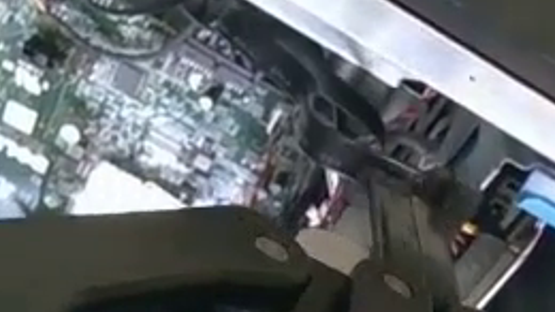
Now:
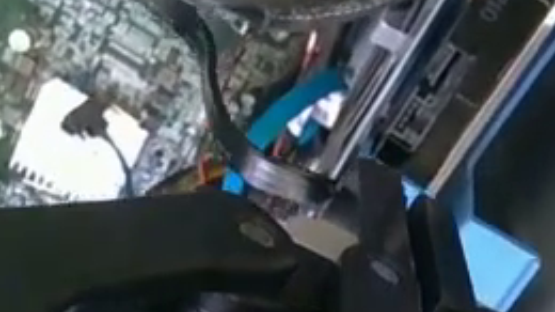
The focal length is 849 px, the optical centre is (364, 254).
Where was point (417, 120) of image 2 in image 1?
out of view
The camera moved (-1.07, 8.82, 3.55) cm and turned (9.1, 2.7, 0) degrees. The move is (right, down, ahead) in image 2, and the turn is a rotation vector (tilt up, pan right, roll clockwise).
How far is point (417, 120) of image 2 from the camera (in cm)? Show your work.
Same point in image 1: out of view, so can't triangulate
Estimated depth ~ 19.7 cm
